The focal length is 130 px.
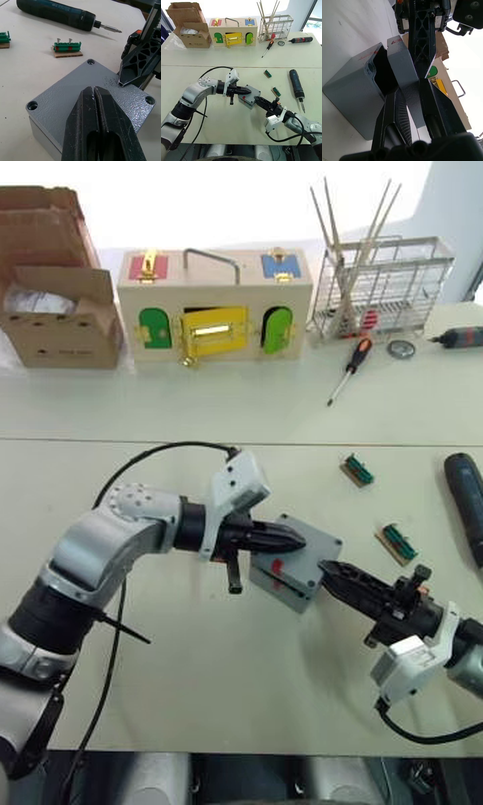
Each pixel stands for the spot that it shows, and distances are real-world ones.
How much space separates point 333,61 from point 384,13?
0.348 meters

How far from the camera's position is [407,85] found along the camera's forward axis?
0.308ft

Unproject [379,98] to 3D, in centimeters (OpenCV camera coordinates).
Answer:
(-1.8, 1.5, 10.6)

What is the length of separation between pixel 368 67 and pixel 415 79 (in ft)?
0.121

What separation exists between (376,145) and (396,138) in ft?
0.035

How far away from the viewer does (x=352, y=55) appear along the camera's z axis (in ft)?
0.534

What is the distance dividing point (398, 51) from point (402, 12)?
0.074 metres

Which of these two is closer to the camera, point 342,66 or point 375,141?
point 375,141

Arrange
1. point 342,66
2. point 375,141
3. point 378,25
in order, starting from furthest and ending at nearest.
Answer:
point 378,25, point 342,66, point 375,141

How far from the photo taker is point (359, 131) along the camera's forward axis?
0.123m

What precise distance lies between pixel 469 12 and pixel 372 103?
5.51 inches

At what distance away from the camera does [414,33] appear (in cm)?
12.9

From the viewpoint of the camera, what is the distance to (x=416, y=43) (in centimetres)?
12.3

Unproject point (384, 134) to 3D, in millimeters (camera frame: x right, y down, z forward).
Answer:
(-8, 25, 60)

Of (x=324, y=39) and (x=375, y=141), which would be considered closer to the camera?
(x=375, y=141)

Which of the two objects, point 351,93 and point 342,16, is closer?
point 351,93

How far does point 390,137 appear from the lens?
6.2 centimetres

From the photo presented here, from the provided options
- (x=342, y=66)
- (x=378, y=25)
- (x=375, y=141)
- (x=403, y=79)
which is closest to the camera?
(x=375, y=141)

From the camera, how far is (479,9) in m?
0.142

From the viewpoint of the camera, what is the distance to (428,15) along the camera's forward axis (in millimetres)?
130

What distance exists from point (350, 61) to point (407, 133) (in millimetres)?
104

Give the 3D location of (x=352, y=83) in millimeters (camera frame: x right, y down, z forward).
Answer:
(-39, 2, 99)

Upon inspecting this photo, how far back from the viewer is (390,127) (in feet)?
0.208
